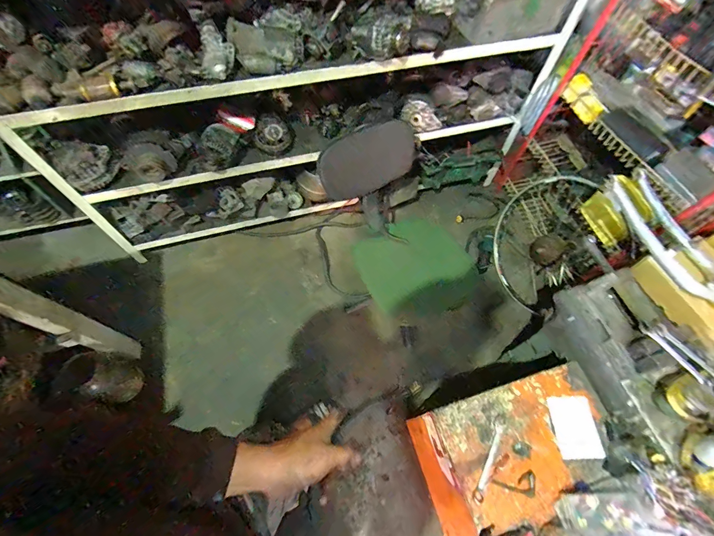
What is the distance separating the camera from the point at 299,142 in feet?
3.980

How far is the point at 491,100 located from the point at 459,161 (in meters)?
0.253

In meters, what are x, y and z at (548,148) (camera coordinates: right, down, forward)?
(0.768, -0.480, 1.358)

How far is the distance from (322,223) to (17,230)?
1.135 metres

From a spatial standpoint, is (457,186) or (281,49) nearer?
(281,49)

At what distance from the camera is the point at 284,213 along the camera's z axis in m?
1.421

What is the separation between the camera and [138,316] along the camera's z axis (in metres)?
1.384

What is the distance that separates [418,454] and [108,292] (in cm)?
135.2

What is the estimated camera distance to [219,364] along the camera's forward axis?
126.9 cm

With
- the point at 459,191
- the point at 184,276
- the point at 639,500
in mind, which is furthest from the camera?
the point at 459,191

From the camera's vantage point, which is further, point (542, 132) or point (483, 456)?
point (542, 132)

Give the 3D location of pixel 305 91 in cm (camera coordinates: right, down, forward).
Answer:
(-17.4, -60.0, 115.7)

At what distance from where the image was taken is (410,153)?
1.320 metres

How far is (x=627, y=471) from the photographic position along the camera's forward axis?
74.8 cm

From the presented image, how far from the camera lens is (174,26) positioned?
0.851 meters

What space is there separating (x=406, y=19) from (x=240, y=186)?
79.6 centimetres

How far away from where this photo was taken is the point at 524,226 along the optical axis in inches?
55.57

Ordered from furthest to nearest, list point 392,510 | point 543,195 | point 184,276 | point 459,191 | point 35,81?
point 459,191, point 184,276, point 543,195, point 392,510, point 35,81

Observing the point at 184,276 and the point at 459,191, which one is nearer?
the point at 184,276

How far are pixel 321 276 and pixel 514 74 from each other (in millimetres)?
1025

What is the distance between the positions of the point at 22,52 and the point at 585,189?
5.506ft

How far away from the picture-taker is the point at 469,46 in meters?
1.043

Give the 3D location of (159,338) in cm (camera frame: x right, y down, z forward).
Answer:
(-79.3, 28.2, 136.1)
